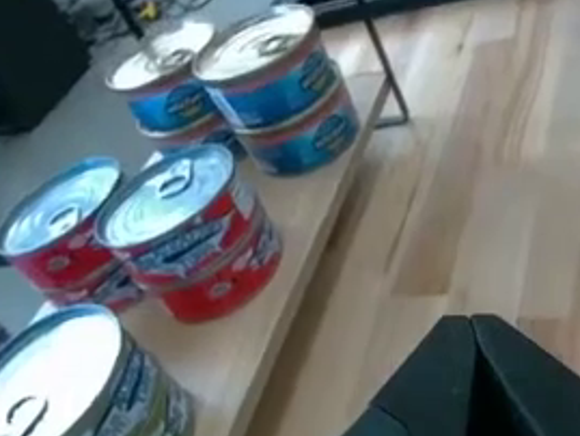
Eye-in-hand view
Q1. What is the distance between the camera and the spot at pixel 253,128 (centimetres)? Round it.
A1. approx. 46 cm

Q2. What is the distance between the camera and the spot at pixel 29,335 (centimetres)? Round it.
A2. approx. 36 cm

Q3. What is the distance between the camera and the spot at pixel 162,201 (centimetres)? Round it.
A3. approx. 40 cm

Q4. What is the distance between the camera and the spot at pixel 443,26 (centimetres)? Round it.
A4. approx. 65 cm

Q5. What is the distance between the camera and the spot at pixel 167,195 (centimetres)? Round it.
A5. approx. 41 cm

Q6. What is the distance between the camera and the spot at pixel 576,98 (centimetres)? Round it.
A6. approx. 48 cm

